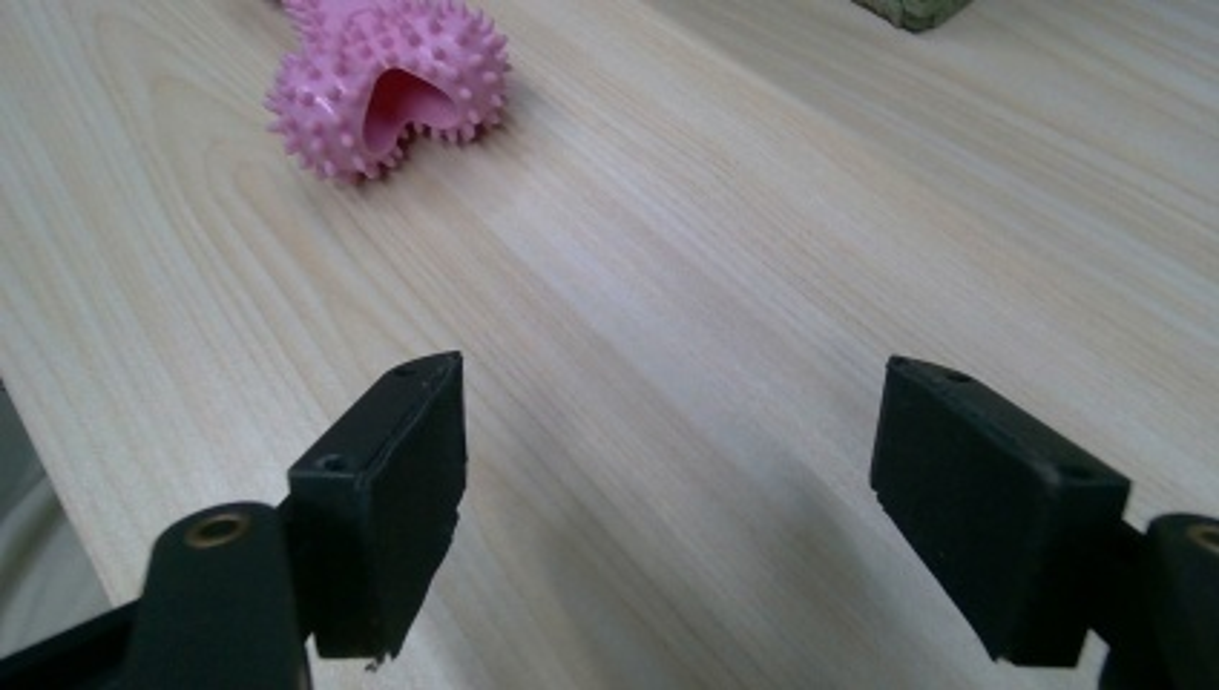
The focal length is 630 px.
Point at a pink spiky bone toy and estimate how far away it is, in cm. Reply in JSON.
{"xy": [395, 67], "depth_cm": 14.5}
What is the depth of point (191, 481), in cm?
13.1
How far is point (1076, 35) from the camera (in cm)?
17.0
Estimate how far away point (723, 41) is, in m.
0.178
